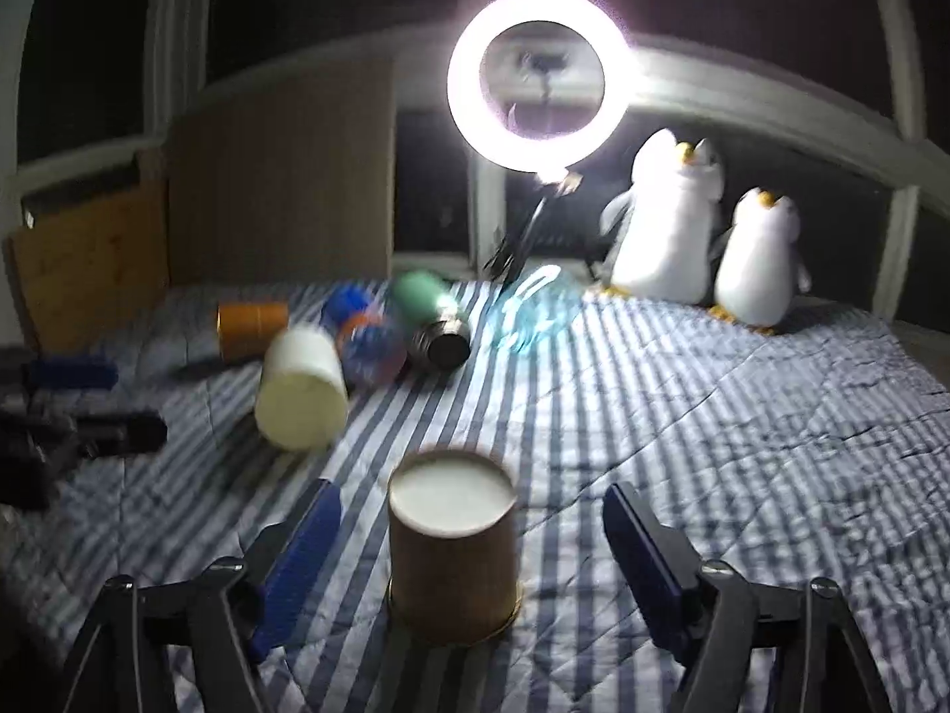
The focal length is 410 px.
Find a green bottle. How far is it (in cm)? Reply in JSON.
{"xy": [429, 314], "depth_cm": 40.2}
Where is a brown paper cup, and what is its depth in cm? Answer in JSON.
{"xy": [451, 501], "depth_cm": 16.5}
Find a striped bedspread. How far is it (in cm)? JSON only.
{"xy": [807, 453], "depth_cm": 27.8}
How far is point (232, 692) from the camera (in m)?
0.040
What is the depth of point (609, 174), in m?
0.628
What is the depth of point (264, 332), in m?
0.440
